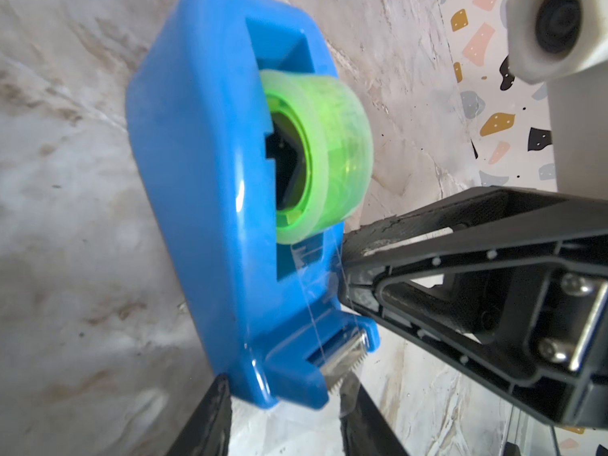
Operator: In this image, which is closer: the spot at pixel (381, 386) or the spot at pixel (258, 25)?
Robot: the spot at pixel (258, 25)
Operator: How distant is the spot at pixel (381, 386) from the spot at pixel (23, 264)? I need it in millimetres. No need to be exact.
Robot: 182 millimeters
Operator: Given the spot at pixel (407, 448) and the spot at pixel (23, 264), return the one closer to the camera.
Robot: the spot at pixel (23, 264)
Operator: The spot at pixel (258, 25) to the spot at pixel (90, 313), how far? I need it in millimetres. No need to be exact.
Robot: 87 millimeters
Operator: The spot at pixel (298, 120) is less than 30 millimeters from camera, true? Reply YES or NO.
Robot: NO
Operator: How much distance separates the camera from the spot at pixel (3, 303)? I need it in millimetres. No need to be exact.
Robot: 62 millimeters
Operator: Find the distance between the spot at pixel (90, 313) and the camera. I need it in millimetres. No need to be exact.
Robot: 73 millimeters
